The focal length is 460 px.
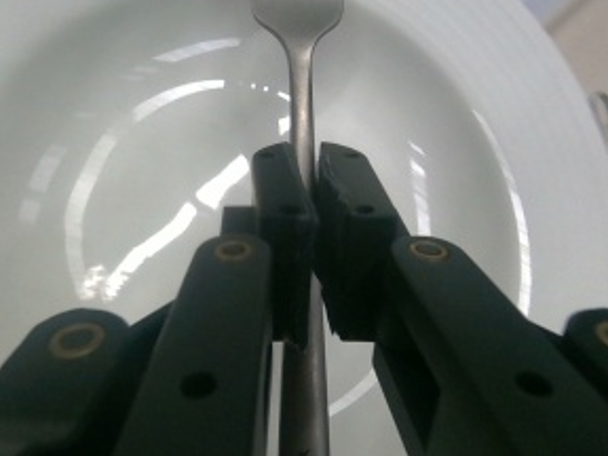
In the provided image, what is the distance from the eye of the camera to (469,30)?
146 millimetres

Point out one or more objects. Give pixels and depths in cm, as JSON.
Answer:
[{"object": "fork", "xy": [298, 36], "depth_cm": 12.5}]

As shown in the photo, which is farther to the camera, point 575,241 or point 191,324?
point 575,241

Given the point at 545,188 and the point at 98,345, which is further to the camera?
the point at 545,188

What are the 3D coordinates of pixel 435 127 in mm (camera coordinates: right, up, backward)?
(43, 33, -153)

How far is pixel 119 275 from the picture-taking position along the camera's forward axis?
13.2 centimetres

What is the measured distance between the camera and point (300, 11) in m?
0.12

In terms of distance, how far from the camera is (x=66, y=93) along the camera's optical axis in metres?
0.12

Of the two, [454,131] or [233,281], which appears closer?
[233,281]

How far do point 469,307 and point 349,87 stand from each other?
10.5 cm

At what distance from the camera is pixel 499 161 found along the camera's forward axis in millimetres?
146

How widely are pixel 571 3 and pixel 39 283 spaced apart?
226mm

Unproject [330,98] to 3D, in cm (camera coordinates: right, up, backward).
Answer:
(0.9, 4.4, -15.5)

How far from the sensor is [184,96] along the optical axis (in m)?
0.14

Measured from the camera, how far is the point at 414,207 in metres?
0.16

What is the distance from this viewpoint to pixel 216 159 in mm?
145

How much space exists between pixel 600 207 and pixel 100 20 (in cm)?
15.5

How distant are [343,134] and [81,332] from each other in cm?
11.3
